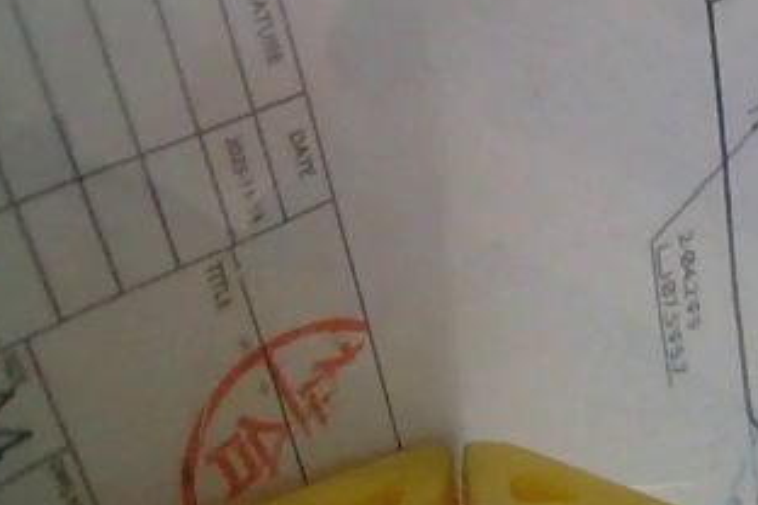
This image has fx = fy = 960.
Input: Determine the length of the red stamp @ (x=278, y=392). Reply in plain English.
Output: The true length of the red stamp @ (x=278, y=392), not its pixel size, is 0.020 m.
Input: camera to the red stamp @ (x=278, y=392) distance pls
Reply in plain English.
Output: The depth of the red stamp @ (x=278, y=392) is 0.083 m.
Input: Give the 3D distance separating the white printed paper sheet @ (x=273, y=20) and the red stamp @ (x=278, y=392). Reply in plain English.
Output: Measured in 3D, the distance from the white printed paper sheet @ (x=273, y=20) to the red stamp @ (x=278, y=392) is 0.032 m.
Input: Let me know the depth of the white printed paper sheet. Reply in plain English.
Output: The camera sees the white printed paper sheet at a depth of 0.076 m.
